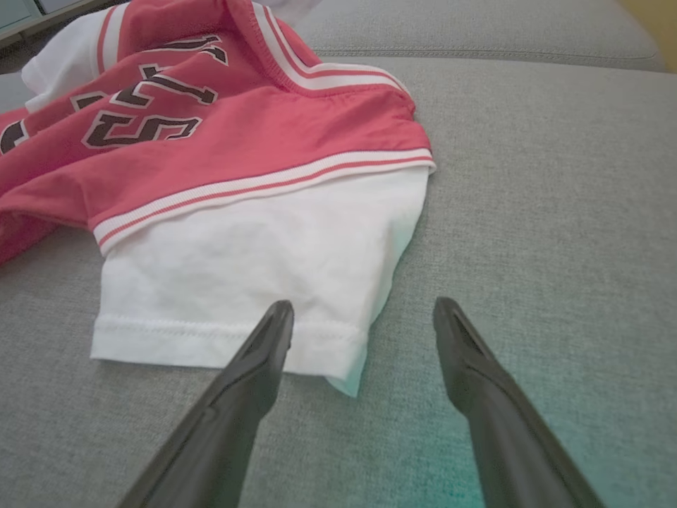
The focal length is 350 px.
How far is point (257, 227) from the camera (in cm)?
14.5
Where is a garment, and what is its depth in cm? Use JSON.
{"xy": [199, 143], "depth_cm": 19.2}
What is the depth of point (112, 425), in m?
0.12
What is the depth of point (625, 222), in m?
0.16
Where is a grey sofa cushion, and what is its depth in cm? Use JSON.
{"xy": [581, 32], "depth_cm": 43.9}
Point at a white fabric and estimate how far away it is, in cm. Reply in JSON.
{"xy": [305, 245], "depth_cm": 13.5}
